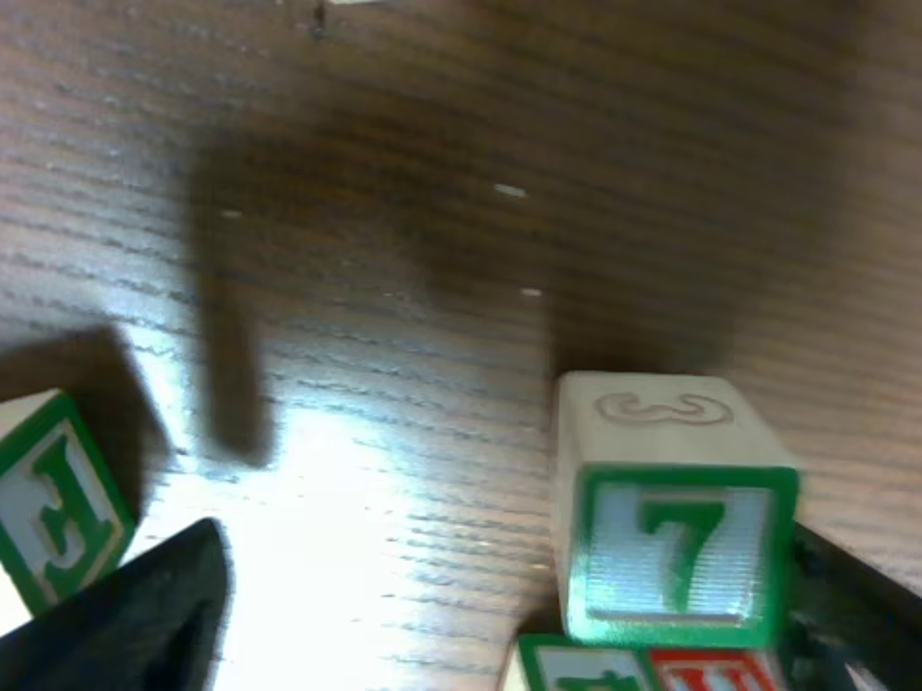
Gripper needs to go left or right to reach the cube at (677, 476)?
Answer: right
